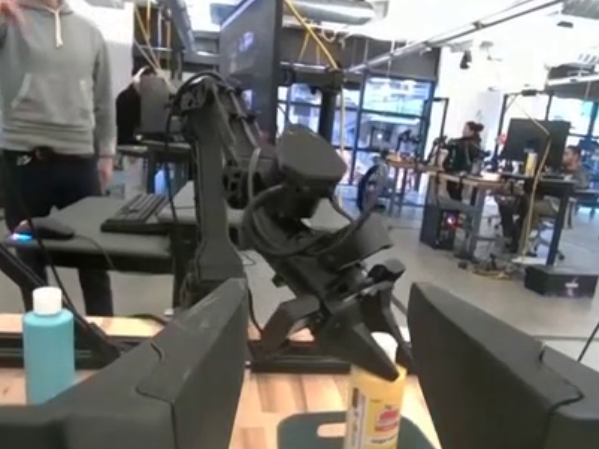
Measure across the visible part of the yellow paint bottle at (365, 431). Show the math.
Actual size ≈ 4.6 cm
Endpoints: (347, 430), (398, 435)
Apparent size = sqrt((398 - 347)^2 + (435 - 430)^2) = 51 px
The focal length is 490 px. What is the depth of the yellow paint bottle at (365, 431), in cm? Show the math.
Distance from the camera = focal length * actual size / apparent size = 490 * 4.6 / 51 = 44.2 cm
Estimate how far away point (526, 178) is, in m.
4.331
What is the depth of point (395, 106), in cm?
570.9
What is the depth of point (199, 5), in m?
4.945
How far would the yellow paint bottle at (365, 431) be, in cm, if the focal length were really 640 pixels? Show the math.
Distance from the camera = focal length * actual size / apparent size = 640 * 4.6 / 51 = 57.7 cm
